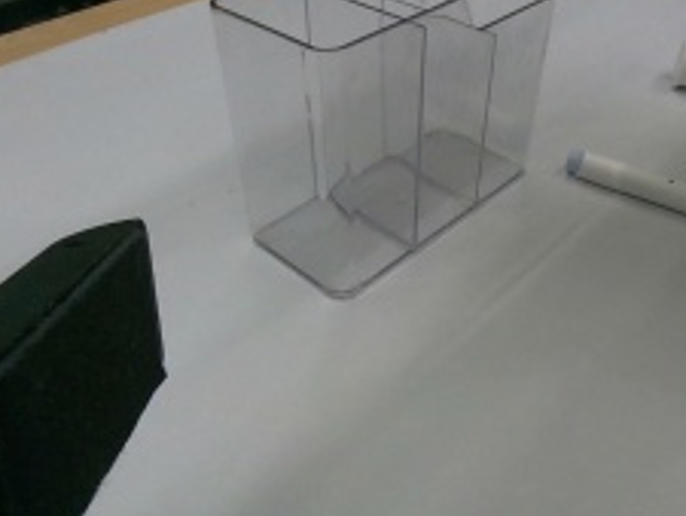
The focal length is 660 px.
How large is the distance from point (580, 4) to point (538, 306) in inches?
12.77

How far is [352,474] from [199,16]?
0.379 metres

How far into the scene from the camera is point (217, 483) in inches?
8.04

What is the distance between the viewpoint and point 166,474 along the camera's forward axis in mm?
208

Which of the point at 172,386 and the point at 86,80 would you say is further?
the point at 86,80

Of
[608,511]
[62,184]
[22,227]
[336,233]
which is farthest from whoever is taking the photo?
[62,184]

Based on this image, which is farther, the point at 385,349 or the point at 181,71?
the point at 181,71

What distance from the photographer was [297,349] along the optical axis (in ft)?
0.802

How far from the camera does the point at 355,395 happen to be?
227mm

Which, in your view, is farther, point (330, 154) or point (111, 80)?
point (111, 80)

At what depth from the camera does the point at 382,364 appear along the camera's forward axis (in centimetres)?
23.7

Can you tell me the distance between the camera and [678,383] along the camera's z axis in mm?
221

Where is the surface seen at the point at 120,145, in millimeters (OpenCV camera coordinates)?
(-117, -59, 359)

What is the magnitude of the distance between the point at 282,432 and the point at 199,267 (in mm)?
93

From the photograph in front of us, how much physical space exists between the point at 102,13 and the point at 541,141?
1.238ft

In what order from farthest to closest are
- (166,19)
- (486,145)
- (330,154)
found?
(166,19), (486,145), (330,154)

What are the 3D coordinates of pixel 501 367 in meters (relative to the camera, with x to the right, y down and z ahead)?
(0.057, 0.039, 0.232)

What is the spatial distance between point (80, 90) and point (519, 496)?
343mm

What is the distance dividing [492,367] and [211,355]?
4.02 inches

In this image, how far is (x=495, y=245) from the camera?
0.283 metres

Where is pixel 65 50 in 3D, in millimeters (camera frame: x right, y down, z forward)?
(-180, -135, 447)

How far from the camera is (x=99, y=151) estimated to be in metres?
0.355

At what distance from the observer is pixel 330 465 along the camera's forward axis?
20.7 centimetres
